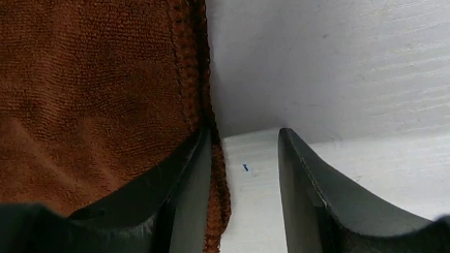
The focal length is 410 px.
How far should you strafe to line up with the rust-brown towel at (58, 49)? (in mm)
Left 59 mm.
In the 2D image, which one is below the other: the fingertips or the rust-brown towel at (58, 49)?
The fingertips.
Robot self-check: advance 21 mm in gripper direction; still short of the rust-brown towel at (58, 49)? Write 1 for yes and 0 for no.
0
